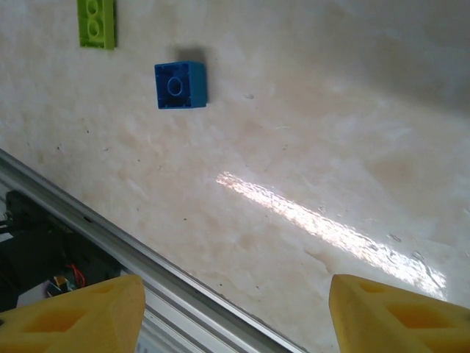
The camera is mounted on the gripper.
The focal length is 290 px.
If I drag the green lego at pixel (98, 22) straight away from the small blue lego at pixel (180, 84), which way does it move in the image, left or right?
Answer: Left.
A person stands across from the camera looking straight at it. To that person, is the small blue lego at pixel (180, 84) on the left or right side of the green lego at pixel (98, 22)?
Answer: Left.
